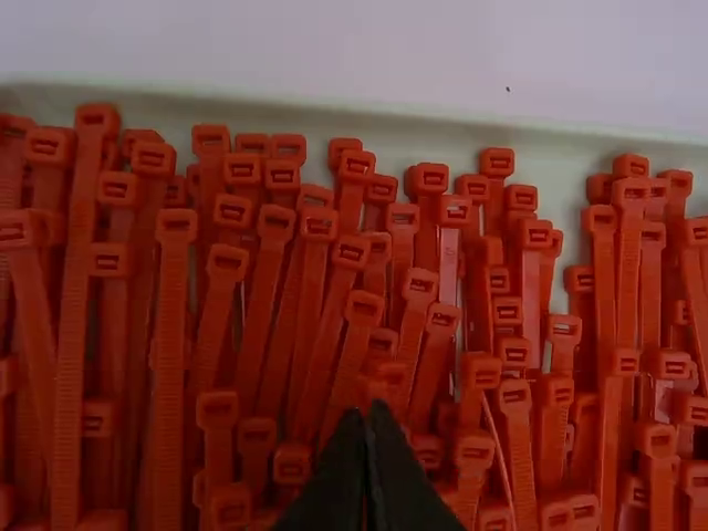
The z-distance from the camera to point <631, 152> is 5.2in.
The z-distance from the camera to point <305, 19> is 4.9in.
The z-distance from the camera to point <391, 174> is 4.8in.
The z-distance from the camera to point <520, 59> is 5.4in.
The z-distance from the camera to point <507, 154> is 4.9in.
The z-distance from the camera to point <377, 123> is 4.7in.
